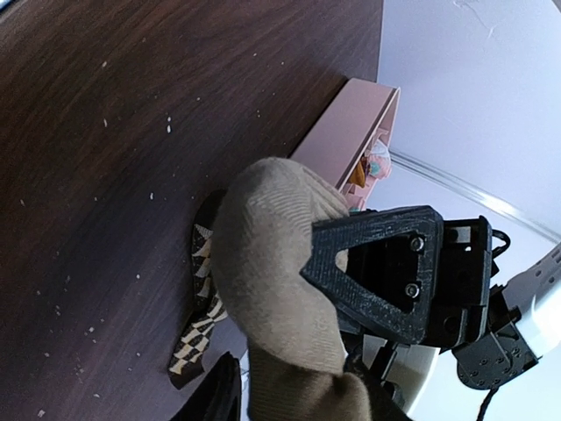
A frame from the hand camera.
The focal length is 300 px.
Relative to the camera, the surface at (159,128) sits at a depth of 18.1 centimetres.
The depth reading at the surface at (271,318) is 7.7 centimetres.
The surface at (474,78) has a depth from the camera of 50.3 centimetres.
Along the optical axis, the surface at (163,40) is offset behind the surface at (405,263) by 2.3 centimetres.
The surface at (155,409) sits 34.5 centimetres from the camera.
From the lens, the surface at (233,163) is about 28.0 centimetres away.
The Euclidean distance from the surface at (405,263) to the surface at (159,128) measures 16.8 centimetres.
